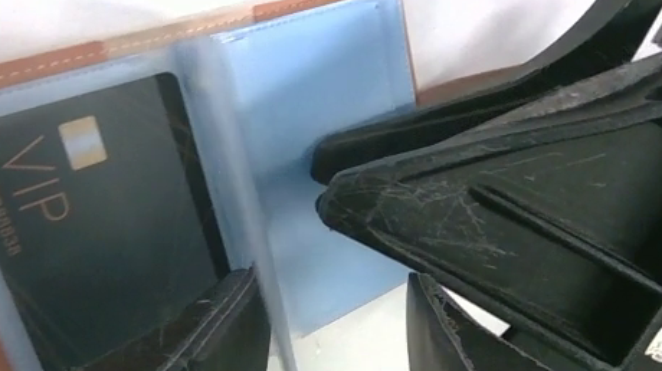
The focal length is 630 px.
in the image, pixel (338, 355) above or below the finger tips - below
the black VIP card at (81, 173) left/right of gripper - left
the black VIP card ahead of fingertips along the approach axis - 1.8 cm
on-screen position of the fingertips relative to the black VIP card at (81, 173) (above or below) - below
